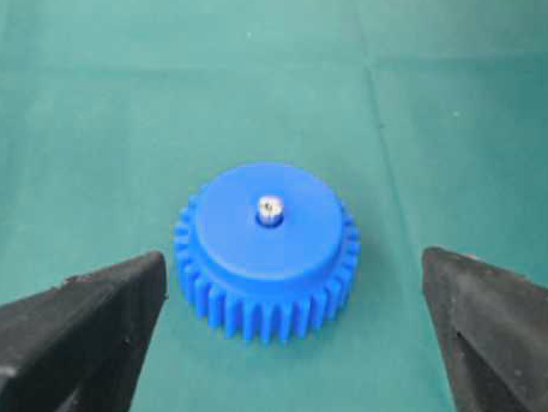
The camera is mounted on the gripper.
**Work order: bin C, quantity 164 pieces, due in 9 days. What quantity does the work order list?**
164 pieces

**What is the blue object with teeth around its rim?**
It is a gear.

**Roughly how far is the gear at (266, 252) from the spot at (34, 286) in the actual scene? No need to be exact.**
Just about 5 inches.

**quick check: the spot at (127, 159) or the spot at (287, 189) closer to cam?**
The spot at (287, 189) is closer.

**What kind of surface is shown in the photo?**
It is a plain green surface with visible crease lines, like a cloth or mat.

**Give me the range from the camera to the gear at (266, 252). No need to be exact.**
Approximately 14 inches.

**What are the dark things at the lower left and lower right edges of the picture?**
They are the fingers of the gripper.

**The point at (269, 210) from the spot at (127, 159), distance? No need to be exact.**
About 4 inches, straight-line.

